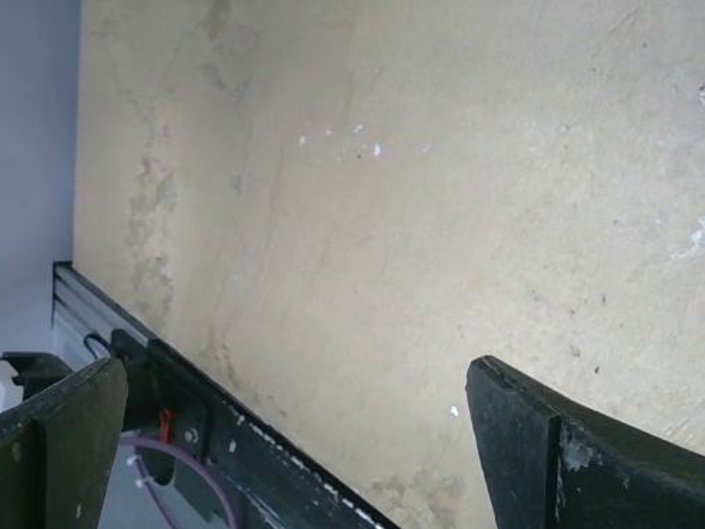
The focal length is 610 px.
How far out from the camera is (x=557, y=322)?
31.2cm

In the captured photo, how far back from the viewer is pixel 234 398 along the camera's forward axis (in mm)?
524

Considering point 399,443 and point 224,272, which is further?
point 224,272

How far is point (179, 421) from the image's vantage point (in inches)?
22.14

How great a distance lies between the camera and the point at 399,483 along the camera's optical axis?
15.40 inches

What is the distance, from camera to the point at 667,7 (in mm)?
270

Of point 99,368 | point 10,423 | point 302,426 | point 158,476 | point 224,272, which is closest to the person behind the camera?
point 10,423

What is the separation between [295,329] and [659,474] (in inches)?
15.18

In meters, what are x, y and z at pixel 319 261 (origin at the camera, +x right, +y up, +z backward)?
(-0.024, 0.002, -0.430)

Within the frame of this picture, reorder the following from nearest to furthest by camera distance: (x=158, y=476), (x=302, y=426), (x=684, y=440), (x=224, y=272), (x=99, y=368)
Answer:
(x=99, y=368), (x=684, y=440), (x=302, y=426), (x=224, y=272), (x=158, y=476)

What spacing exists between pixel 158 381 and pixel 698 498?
0.576 m

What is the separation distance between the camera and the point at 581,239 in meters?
0.301

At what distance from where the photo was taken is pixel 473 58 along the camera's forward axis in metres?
0.336

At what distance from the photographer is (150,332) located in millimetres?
630

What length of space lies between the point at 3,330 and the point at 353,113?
604 mm

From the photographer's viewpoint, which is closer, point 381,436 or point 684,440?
point 684,440

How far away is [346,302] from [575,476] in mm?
324

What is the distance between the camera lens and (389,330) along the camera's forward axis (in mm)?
390

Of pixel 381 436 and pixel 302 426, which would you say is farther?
pixel 302 426

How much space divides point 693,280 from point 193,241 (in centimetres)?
40.0

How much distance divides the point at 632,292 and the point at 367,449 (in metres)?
0.204

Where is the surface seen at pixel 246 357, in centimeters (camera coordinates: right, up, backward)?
(-9.0, -7.8, -50.3)

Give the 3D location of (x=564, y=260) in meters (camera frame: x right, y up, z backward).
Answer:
(0.103, 0.002, -0.308)
